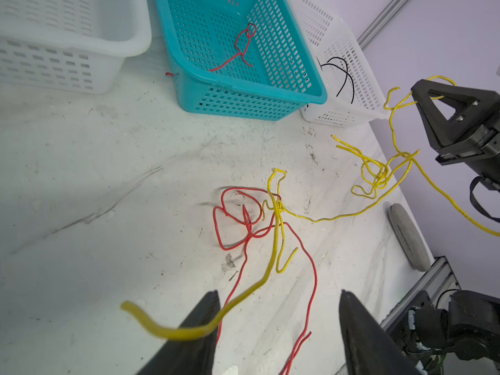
Q1. left or right to line up w/ the teal basket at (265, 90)?
A1. left

Q2. Does the TCP fall short of the teal basket after 40 centimeters along its heading?
A2. no

